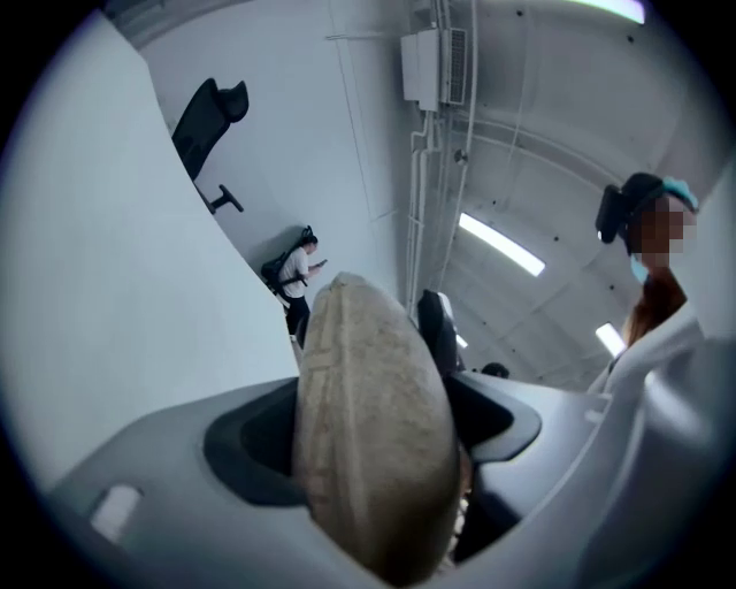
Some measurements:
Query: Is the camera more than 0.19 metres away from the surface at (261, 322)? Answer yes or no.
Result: Yes.
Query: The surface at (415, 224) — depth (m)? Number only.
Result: 2.70
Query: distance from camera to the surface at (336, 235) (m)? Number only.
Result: 2.44
